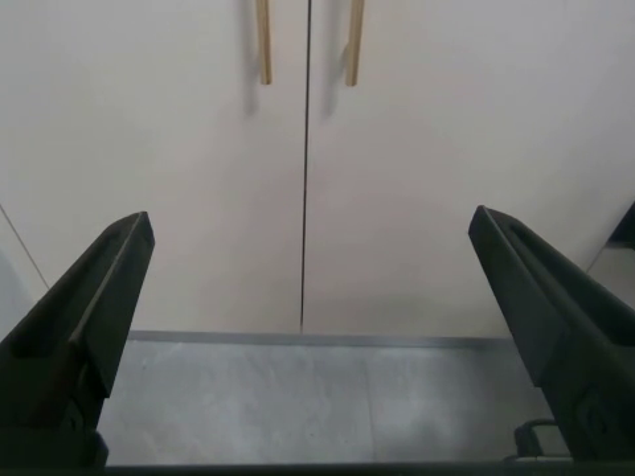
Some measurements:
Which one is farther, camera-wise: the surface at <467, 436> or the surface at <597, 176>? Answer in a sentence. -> Of the surface at <467, 436> and the surface at <597, 176>, the one sitting further away is the surface at <467, 436>.
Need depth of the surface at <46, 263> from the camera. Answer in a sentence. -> The camera depth at the surface at <46, 263> is 560 millimetres.
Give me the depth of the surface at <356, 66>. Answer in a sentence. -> The surface at <356, 66> has a depth from the camera of 392 millimetres.
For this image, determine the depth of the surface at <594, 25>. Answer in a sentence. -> The distance between the camera and the surface at <594, 25> comes out to 389 millimetres.
